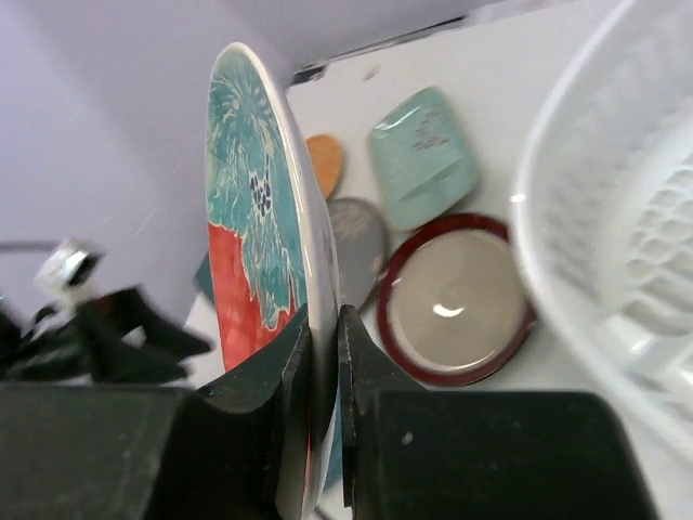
Seen from the camera, the point at [412, 89] lies at a depth of 66.9cm.
Looking through the camera, the point at [483, 363] is about 43.8cm away.
Of the point at [200, 205] and the point at [525, 249], the lower depth value goes to the point at [525, 249].
In this image, the depth of the point at [209, 410] is roughly 4.1cm.
The point at [234, 197] lies at roughly 22.7cm from the camera.
